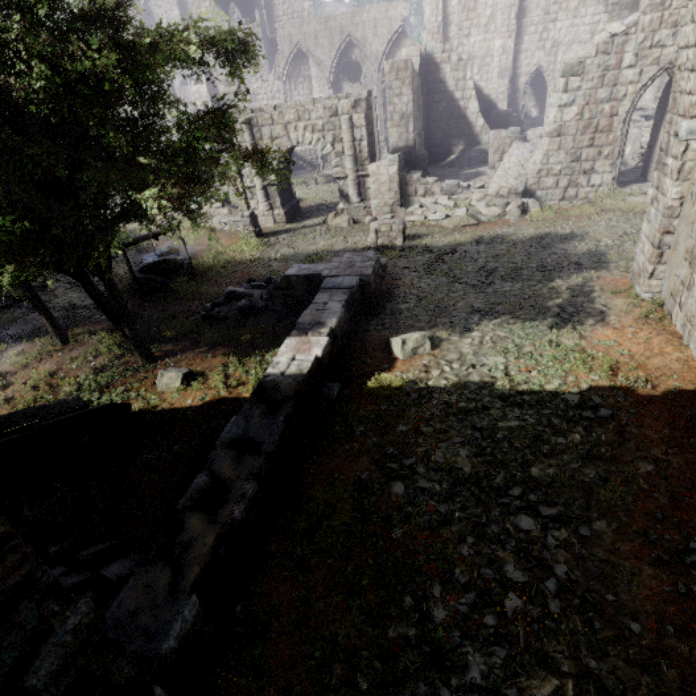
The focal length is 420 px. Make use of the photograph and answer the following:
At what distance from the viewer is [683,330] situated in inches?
323

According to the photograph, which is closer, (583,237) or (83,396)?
(83,396)

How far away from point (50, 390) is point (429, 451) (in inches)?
338

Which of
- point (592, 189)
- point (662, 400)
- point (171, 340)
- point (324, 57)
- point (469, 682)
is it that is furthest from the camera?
point (324, 57)

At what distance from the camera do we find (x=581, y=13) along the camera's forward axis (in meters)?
29.4

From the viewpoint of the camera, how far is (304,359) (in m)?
7.60

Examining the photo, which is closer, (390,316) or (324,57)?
(390,316)

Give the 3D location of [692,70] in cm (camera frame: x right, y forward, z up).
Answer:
(629, 794, 504)

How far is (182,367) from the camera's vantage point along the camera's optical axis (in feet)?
32.2

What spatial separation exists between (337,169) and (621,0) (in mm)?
25119

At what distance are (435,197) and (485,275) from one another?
26.8ft

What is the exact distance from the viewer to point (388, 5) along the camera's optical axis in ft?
105

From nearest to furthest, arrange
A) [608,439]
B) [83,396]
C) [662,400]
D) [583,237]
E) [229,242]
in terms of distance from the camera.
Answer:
[608,439], [662,400], [83,396], [583,237], [229,242]

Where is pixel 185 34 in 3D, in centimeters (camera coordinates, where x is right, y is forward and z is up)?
(-232, 627, 446)

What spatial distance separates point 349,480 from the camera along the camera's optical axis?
6154 mm

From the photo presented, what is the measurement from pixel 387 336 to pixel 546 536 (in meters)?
5.81

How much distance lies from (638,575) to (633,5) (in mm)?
37817

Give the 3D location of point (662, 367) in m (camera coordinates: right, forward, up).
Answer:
(5.55, 7.44, -0.36)

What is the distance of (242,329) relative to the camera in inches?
441

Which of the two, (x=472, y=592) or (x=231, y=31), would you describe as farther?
(x=231, y=31)

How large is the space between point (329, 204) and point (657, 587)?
22.8 metres

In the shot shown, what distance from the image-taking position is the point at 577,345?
840cm

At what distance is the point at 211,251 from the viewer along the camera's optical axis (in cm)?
1787
